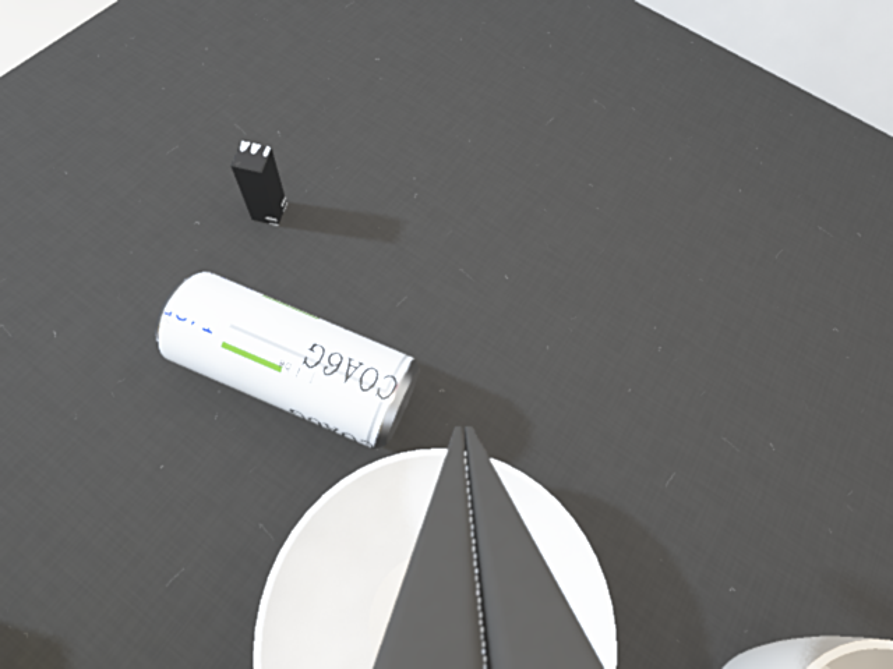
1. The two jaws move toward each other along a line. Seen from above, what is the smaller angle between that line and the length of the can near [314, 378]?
23°
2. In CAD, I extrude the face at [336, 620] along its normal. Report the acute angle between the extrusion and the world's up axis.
37°
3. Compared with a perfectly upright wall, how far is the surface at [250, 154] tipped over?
90°
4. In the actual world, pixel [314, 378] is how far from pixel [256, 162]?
136 millimetres
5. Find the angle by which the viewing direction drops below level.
66°
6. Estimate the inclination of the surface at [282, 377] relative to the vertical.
53°
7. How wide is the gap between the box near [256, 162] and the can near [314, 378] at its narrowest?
59 millimetres
